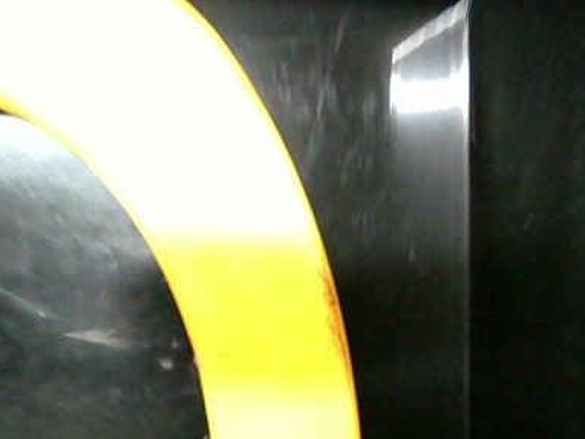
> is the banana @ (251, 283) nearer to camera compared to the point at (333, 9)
Yes
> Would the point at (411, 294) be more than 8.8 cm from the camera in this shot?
Yes
